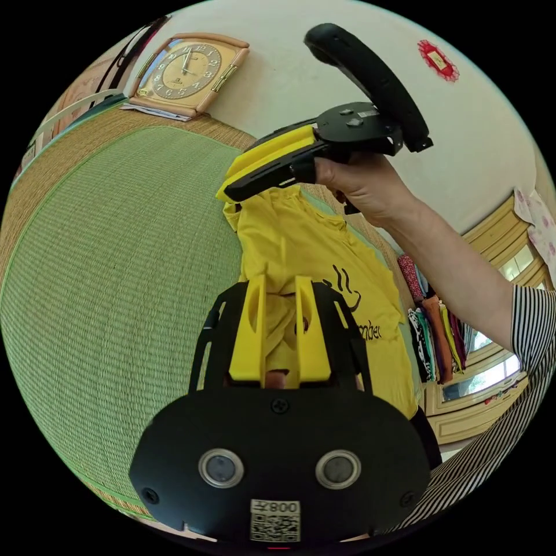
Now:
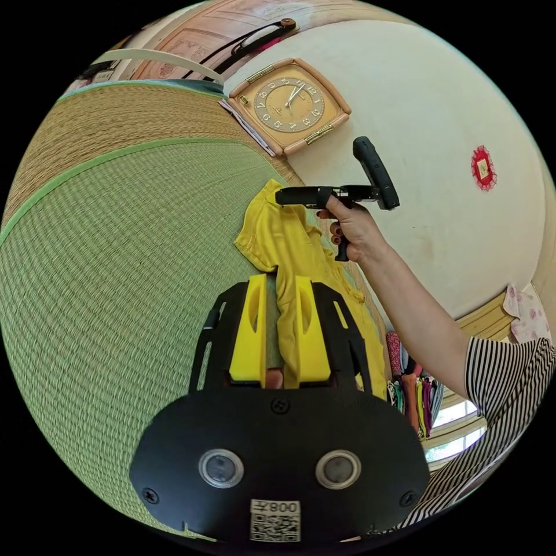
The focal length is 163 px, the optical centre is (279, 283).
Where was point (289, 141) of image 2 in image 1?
[199, 99]
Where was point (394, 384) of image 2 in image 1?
[416, 312]
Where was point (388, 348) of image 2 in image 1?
[403, 273]
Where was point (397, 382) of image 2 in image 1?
[419, 309]
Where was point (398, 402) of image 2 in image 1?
[424, 332]
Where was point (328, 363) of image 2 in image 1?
on the gripper
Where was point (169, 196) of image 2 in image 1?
[64, 216]
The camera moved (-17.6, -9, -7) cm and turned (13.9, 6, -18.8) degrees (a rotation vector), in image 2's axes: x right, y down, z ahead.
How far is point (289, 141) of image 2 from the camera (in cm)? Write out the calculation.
Match in image 1: (199, 99)
Lens distortion: too large to triangulate
Depth by eye ≈ 57.3 cm
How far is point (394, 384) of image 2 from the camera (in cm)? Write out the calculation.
Match in image 1: (416, 312)
Lens distortion: too large to triangulate
Depth by eye ≈ 81.0 cm
